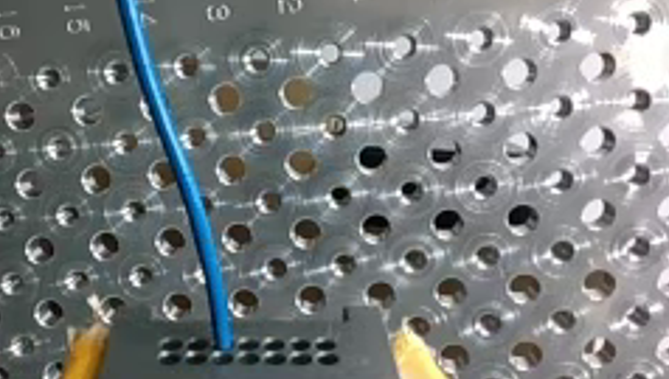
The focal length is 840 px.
What's the z-distance of the spot at (12, 21) from the camera?
Answer: 0.234 meters
What's the z-distance of the spot at (631, 105) from the camera?
Answer: 0.240 meters
What's the z-distance of the spot at (139, 195) from the camera?
Answer: 0.242 meters
